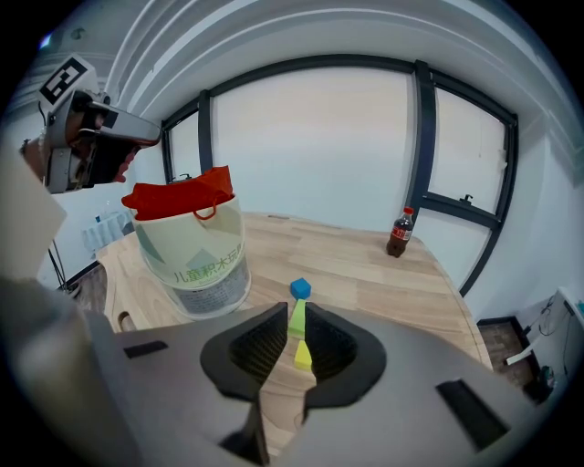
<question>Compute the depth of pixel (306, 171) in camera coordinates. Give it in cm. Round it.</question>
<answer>90</answer>
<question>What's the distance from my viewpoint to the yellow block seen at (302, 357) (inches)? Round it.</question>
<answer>5</answer>
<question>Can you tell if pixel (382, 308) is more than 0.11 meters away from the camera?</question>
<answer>Yes</answer>
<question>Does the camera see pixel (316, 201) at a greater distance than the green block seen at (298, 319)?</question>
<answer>Yes</answer>
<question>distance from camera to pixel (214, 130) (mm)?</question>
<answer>996</answer>
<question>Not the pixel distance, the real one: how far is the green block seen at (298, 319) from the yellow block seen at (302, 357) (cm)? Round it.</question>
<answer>7</answer>
